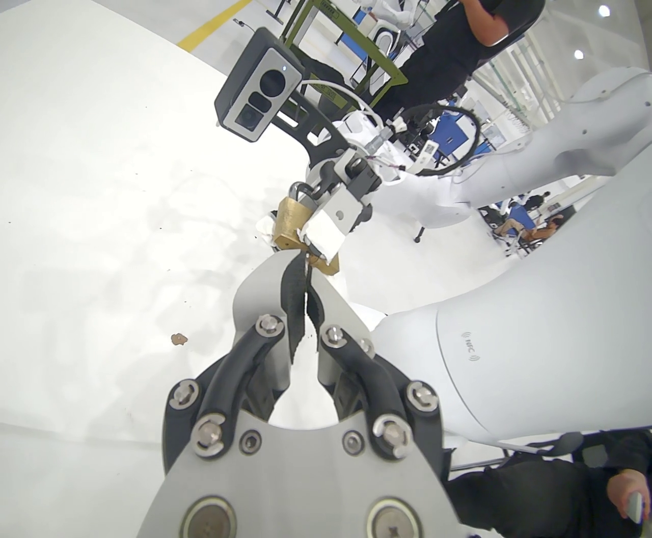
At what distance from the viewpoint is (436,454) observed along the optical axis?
0.060 metres

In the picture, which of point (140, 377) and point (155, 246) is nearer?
point (140, 377)

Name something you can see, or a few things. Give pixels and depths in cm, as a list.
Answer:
- brass padlock [286, 224]: 13.1 cm

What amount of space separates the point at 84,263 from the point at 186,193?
145 mm

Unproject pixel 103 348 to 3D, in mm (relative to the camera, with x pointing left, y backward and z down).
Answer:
(167, -190, 62)

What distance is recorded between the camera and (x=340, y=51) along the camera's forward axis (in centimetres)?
398.4

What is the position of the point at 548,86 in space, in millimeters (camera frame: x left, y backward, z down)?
(-4164, -3755, -3217)

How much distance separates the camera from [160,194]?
287 mm

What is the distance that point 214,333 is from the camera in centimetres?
25.1

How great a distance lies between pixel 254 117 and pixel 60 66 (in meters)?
0.341

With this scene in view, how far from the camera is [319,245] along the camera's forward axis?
0.128m

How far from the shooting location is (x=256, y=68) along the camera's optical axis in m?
0.153

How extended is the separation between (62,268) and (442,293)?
2.627 metres

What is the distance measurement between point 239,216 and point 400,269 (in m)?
1.918

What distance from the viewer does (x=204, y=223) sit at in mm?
305

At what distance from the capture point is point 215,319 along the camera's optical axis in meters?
0.258

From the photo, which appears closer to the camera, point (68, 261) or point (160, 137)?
point (68, 261)

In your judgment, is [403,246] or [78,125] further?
[403,246]
